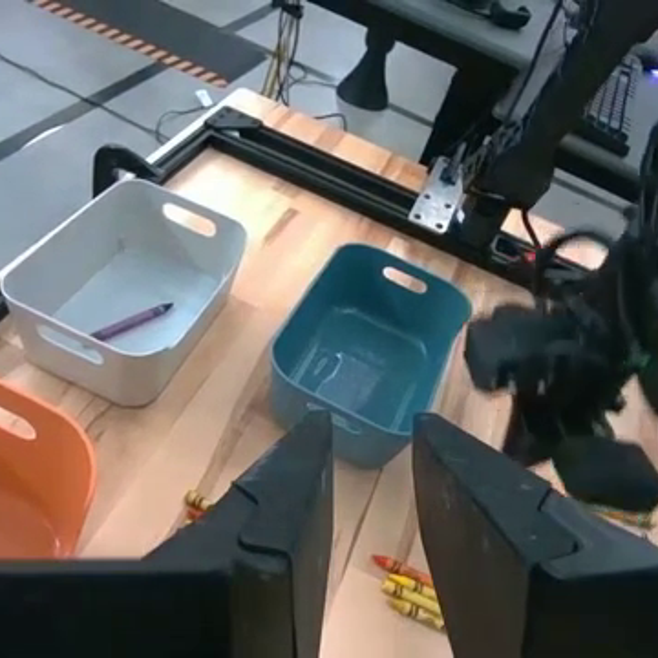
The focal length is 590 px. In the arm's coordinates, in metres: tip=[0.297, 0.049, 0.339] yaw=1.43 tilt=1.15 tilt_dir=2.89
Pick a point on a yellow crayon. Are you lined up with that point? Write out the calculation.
Yellow crayon: at (403, 605)
Spot straight below the gripper: below the picture
Error right in the picture ~ 0.138 m
Error up in the picture ~ 0.104 m
Picture right, in the arm's axes = (cos(yaw), sin(yaw)) = (cos(1.43), sin(1.43)) = (0.140, 0.990)
Picture up, in the arm's axes = (-sin(yaw), cos(yaw)) = (-0.990, 0.140)
Move = error right * picture right + error up * picture up = 0.138 * (0.140, 0.990) + 0.104 * (-0.990, 0.140) = (-0.084, 0.151) m
New position = tip + move = (0.297, 0.049) + (-0.084, 0.151) = (0.213, 0.200) m
Length of the move = sqrt((-0.084)**2 + 0.151**2) = 0.173 m
Lined up (within 0.02 m)? 0.173 >= 0.02, so no
